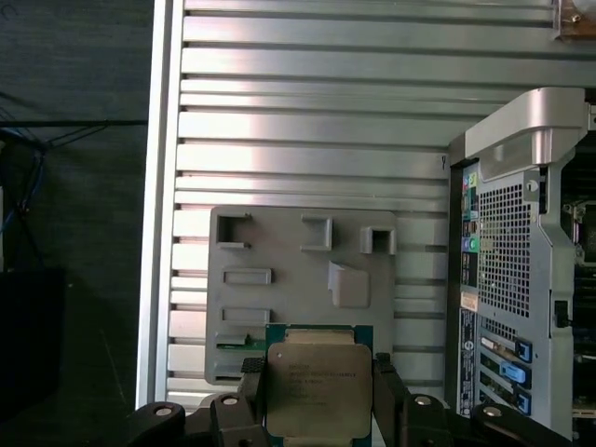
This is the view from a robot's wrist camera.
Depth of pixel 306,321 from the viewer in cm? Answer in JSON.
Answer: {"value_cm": 43.0}
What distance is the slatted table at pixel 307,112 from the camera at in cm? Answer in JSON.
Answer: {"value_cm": 44.7}
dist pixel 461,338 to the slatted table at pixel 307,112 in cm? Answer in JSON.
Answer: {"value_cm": 31.9}
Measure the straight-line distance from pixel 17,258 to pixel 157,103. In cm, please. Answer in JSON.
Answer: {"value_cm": 120.6}
